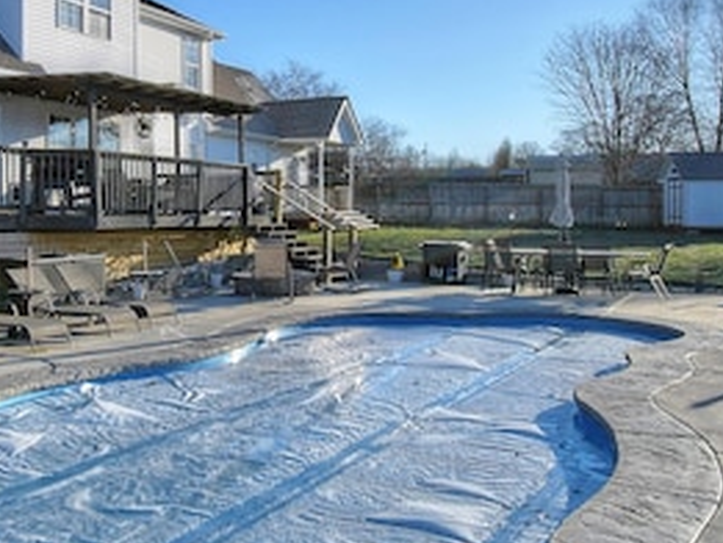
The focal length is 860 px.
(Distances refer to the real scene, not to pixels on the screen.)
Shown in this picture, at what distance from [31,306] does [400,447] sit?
20.7ft

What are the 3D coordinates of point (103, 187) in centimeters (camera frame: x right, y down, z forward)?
(-472, -154, 1505)

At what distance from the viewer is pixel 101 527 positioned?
549 centimetres

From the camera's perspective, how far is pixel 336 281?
2022cm

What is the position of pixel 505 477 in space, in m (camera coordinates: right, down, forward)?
(1.06, 1.58, 6.99)

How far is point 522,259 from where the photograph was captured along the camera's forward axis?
1929 centimetres

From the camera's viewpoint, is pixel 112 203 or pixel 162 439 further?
pixel 112 203

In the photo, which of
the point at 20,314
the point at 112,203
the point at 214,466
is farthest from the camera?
the point at 112,203

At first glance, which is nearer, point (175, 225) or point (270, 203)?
point (175, 225)

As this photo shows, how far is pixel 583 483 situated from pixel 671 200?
3350cm

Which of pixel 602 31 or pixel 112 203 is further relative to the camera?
pixel 602 31

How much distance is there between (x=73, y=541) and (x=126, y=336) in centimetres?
655

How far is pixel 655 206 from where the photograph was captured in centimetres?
4021

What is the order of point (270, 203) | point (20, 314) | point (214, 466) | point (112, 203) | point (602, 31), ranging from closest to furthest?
point (214, 466) → point (20, 314) → point (112, 203) → point (270, 203) → point (602, 31)

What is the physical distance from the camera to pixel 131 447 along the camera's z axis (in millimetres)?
7235

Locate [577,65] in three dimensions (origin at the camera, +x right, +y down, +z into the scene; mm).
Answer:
(11870, -11778, 50403)

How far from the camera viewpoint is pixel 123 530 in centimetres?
546

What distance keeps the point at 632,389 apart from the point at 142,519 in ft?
17.2

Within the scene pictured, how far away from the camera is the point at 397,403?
934cm

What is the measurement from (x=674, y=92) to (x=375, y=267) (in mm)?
34003

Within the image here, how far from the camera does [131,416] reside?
8136mm

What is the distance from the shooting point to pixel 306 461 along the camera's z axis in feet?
23.5

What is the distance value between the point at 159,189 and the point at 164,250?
5.43ft
